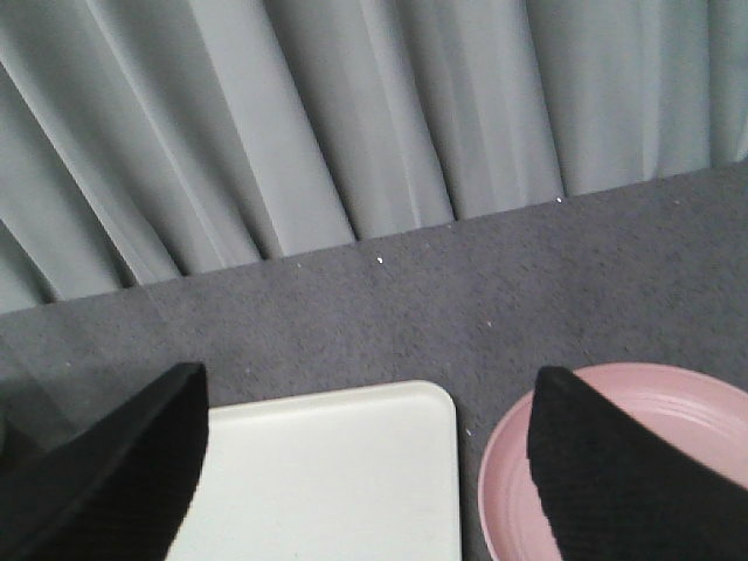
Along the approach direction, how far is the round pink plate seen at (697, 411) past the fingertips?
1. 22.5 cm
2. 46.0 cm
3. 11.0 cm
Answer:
1
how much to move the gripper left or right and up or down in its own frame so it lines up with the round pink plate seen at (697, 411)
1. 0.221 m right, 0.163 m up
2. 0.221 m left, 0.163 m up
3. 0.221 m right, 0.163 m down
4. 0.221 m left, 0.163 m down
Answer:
3
